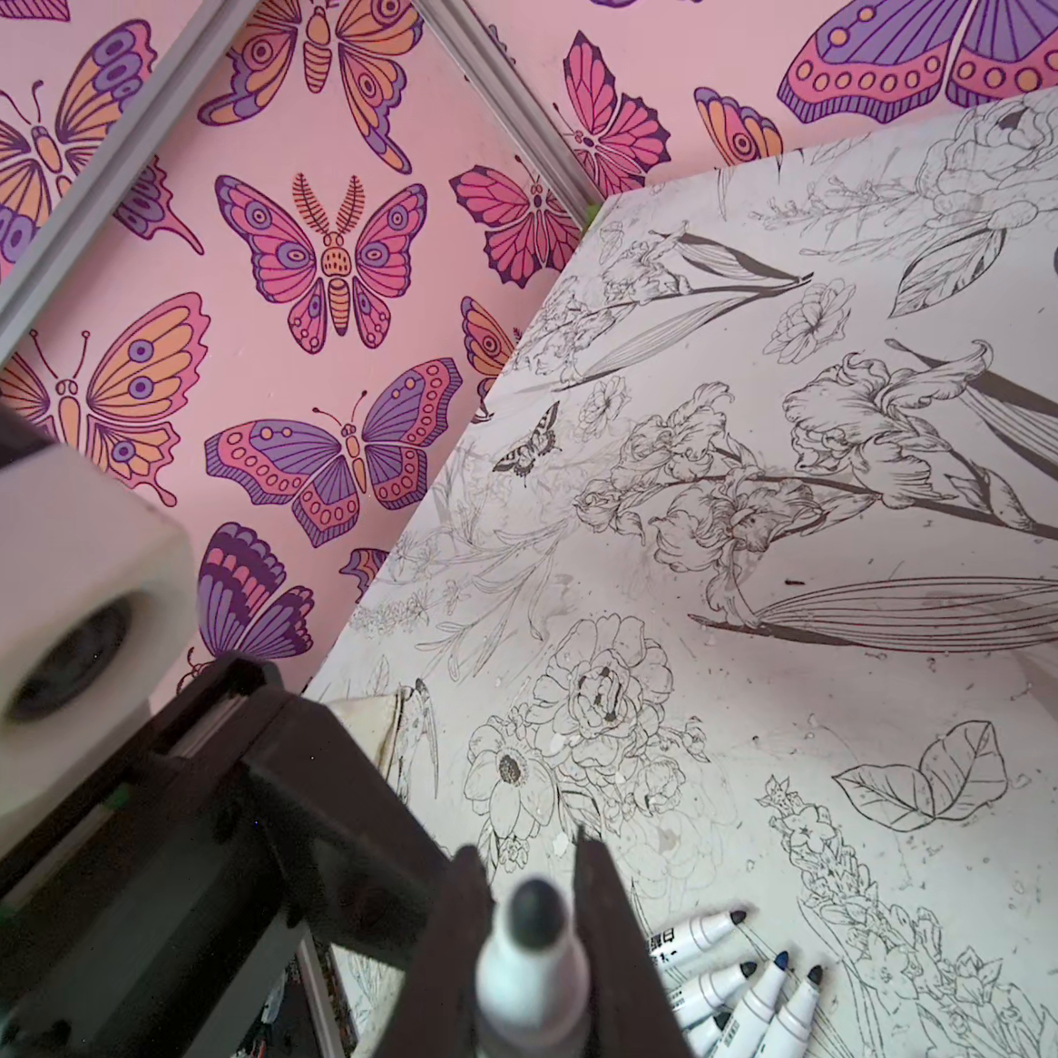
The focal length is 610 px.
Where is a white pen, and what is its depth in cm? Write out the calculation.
Position in the image: (531, 982)
Endpoints: (475, 981), (591, 981)
Size in pixels = 591 − 475 = 116 px
Physical size ≈ 1.2 cm
Distance = focal length × physical size / size in pixels = 610 × 1.2 / 116 = 6.3 cm
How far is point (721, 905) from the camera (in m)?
0.288
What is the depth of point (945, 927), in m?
0.231
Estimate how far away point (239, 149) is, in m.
0.584
